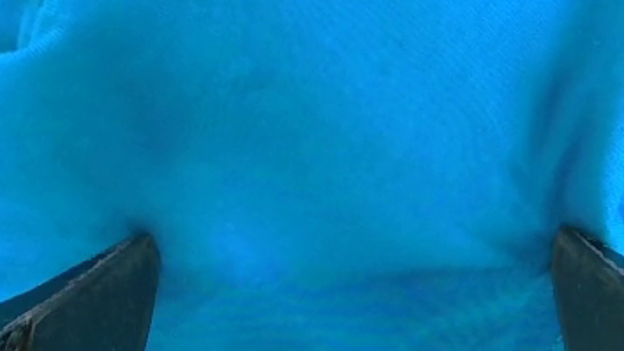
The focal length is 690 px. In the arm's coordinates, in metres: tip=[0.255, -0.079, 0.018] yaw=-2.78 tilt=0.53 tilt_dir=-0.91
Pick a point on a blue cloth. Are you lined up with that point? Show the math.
Blue cloth: pixel (346, 16)
Where the gripper would land: (351, 251)
Offset right in the picture ≈ 0.001 m
Offset up in the picture ≈ 0.050 m
Picture right, in the arm's axes = (cos(yaw), sin(yaw)) = (cos(-2.78), sin(-2.78)) = (-0.935, -0.354)
Picture up, in the arm's axes = (-sin(yaw), cos(yaw)) = (0.354, -0.935)
Move = offset right × picture right + offset up × picture up = 0.001 × (-0.935, -0.354) + 0.050 × (0.354, -0.935) = (0.017, -0.047) m
New position = tip + move = (0.255, -0.079) + (0.017, -0.047) = (0.272, -0.126) m
Distance to move = √(0.017² + (-0.047)²) = 0.050 m
Lined up (within 0.02 m)? 0.050 ≥ 0.02, so no
